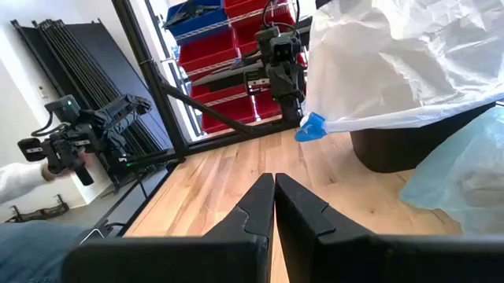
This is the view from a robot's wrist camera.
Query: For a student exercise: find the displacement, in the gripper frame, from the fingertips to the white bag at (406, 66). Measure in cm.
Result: Right: 17.1 cm; up: 3.5 cm; forward: 21.3 cm
